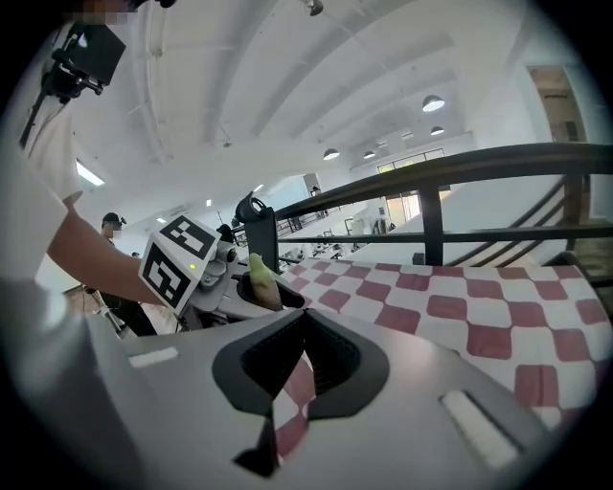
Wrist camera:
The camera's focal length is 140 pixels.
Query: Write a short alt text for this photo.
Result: Gripper view of a checkered cloth indoors
Query: Which of pixel (218, 296) and the railing seen at (431, 177) is at the greater distance from the camera?
Result: The railing seen at (431, 177), it's more distant.
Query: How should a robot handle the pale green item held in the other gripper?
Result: Grip it gently around its middle, using just enough force to keep it from slipping without bruising it.
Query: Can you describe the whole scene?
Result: A wide fisheye view shows a large, bright room with a white ceiling and hanging lamps. Black gripper jaws are in the foreground, with a red and white checkered cloth beside a dark railing. On the left is an arm next to a device with black and white square markers, and a person in dark clothes stands further back.
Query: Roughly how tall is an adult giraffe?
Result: About 5 metres
